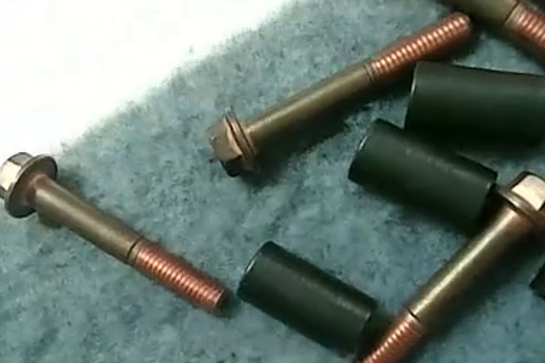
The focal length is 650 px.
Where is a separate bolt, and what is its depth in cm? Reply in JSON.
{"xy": [237, 141], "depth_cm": 17.0}
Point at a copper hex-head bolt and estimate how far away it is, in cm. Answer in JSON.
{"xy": [27, 184], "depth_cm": 18.7}
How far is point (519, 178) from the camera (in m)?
0.158
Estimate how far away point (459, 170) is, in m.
0.159
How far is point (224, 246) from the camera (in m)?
0.187
